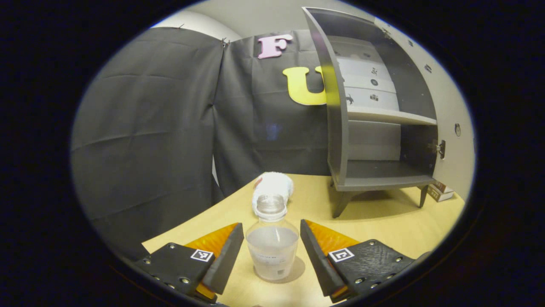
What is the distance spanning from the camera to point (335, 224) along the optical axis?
13.54 inches

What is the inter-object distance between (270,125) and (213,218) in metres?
0.715

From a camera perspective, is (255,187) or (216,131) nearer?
(255,187)

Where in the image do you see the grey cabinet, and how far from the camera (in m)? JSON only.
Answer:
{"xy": [374, 181], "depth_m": 0.328}

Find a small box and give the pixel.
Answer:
(438, 194)

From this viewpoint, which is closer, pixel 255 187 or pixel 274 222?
pixel 274 222

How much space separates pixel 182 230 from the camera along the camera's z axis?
30.7 cm

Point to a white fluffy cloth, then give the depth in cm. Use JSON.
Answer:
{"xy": [274, 183], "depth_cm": 44.7}

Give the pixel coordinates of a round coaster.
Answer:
[299, 273]

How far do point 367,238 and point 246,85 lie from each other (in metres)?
1.185

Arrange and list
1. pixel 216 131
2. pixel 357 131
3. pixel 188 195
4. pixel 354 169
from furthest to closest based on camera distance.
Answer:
pixel 216 131, pixel 188 195, pixel 357 131, pixel 354 169

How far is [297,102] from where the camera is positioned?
80.8 cm

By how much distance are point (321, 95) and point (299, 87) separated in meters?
0.159

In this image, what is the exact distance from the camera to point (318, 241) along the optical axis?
9.3 centimetres

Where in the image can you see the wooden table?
[383, 226]

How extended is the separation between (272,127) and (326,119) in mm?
360

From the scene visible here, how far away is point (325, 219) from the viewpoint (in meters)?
0.383

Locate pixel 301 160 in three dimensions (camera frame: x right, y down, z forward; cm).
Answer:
(19.4, 4.0, 87.8)

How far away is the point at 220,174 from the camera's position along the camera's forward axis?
108.1cm

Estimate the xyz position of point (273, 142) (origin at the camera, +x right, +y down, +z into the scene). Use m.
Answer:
(0.012, -0.096, 0.913)

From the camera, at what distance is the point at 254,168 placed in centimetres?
100.4

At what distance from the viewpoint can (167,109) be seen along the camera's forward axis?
2.120ft

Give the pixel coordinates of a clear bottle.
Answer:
[272, 249]
